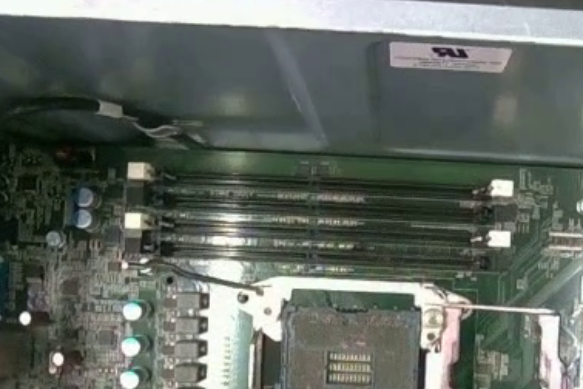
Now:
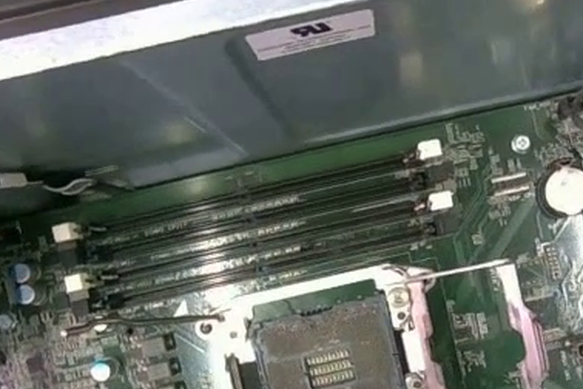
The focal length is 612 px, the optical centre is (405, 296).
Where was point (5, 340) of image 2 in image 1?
[48, 256]
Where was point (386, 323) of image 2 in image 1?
[414, 340]
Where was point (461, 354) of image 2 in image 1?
[477, 388]
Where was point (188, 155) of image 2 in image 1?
[274, 131]
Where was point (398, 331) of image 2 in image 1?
[424, 350]
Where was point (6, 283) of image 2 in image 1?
[66, 203]
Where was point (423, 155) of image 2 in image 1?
[494, 192]
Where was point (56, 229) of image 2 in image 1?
[131, 165]
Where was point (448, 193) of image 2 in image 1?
[507, 234]
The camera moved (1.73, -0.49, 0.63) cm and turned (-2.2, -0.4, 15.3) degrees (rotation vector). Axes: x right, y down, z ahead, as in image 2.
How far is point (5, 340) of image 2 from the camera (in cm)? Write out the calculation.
Same point in image 1: (48, 256)
Lens distortion: small
Corrected for the turn = (48, 256) rotated by (2.2, 0.4, -15.3) degrees = (53, 328)
Disparity in x = 53 − 5 = 48 px
Pixels from centre = 53 − 405 = -352 px
Depth = (focal length × move right − pixels from centre × move ahead) ÷ disparity = (612 × 1.73 − (-352) × 0.63) ÷ 48 = (1058.76 − (-221.76)) ÷ 48 = 1280.52 ÷ 48 = 26.7 cm
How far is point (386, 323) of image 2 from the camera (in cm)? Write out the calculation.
Same point in image 1: (414, 340)
Lens distortion: small
Corrected for the turn = (414, 340) rotated by (2.2, 0.4, -15.3) degrees = (426, 312)
Disparity in x = 426 − 386 = 40 px
Pixels from centre = 426 − 405 = 21 px
Depth = (focal length × move right − pixels from centre × move ahead) ÷ disparity = (612 × 1.73 − 21 × 0.63) ÷ 40 = (1058.76 − 13.23) ÷ 40 = 1045.53 ÷ 40 = 26.1 cm
